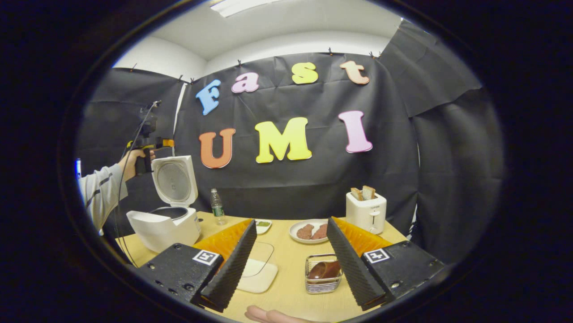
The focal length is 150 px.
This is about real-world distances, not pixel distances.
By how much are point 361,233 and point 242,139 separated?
931 mm

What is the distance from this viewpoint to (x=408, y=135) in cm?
70.7

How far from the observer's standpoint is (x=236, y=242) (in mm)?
95

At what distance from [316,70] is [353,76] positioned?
0.963 ft

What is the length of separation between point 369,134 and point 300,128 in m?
0.45

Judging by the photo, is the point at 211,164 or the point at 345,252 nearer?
the point at 345,252

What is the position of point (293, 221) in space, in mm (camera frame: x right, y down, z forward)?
(25, 340, 702)

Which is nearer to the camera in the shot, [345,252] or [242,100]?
[345,252]

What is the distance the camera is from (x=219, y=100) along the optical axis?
37.27 inches

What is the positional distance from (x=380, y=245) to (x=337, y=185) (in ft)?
2.56

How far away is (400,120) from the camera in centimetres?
72.1

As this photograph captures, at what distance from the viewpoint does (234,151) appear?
0.92 m

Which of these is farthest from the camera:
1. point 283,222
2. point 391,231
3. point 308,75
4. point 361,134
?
point 308,75

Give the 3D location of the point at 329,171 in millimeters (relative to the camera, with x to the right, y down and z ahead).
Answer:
(241, 46, 830)

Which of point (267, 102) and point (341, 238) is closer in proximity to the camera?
point (341, 238)

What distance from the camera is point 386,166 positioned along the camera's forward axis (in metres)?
0.76

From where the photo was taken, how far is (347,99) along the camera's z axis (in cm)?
82.6

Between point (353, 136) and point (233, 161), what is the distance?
0.80 m

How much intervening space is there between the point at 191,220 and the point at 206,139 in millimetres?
729

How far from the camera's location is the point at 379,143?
773 mm

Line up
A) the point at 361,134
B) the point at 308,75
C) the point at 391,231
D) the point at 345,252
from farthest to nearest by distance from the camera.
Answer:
1. the point at 308,75
2. the point at 361,134
3. the point at 391,231
4. the point at 345,252

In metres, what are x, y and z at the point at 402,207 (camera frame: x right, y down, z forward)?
(0.797, 0.338, 0.727)

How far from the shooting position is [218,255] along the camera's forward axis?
0.07 m
